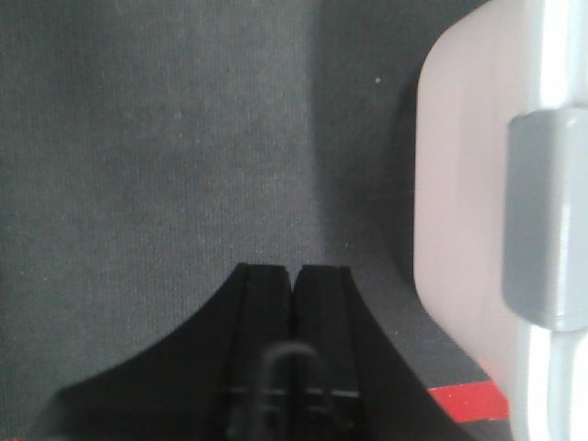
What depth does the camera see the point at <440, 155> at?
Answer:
Maybe 0.204 m.
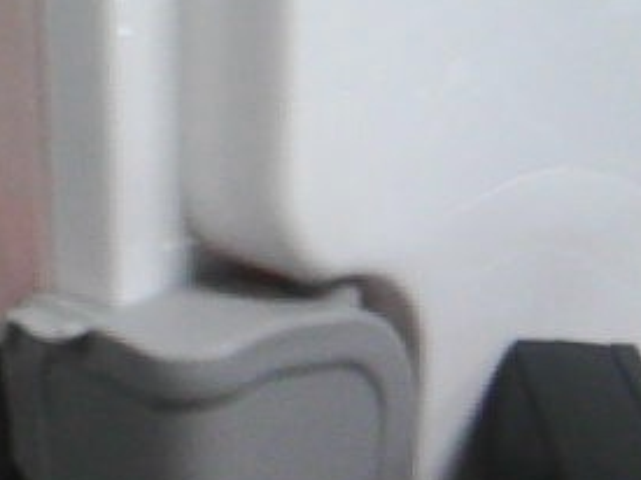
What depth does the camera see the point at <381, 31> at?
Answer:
Maybe 0.094 m.
